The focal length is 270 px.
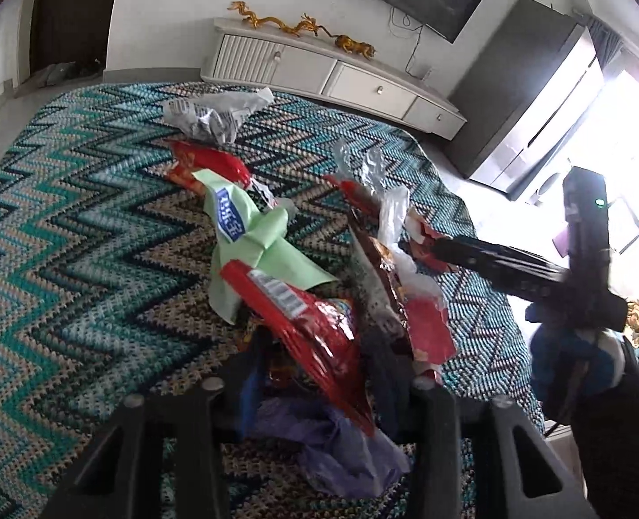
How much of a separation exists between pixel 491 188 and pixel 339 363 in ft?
8.710

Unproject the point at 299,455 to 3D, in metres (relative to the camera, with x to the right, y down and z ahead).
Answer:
(-0.011, 0.105, 0.119)

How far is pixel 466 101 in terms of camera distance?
5.499 ft

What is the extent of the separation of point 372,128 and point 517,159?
220.5 centimetres

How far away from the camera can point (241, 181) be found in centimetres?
17.4

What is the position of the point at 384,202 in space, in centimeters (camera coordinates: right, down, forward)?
(5.2, -4.5, 20.9)

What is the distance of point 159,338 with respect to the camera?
12.8 cm

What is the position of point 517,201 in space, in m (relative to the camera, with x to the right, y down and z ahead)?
(2.102, -0.616, 2.305)

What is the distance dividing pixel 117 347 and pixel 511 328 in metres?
0.360

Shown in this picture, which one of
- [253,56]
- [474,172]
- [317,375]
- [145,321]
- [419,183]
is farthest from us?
[474,172]

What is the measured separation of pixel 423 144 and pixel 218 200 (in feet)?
6.889

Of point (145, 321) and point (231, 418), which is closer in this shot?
point (231, 418)

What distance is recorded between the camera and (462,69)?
156.1cm

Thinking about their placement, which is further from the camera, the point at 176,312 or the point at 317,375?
the point at 176,312

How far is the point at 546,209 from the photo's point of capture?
2842 millimetres

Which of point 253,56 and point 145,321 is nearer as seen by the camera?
point 145,321

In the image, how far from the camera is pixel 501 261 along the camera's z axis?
161mm

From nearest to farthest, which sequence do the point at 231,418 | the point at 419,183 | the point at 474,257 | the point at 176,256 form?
the point at 231,418 < the point at 176,256 < the point at 474,257 < the point at 419,183

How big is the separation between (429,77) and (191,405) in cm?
224.9

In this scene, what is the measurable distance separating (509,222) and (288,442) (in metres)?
2.409

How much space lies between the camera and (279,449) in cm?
11.9

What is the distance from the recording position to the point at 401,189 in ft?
0.691

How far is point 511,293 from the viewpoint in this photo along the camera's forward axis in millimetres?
146
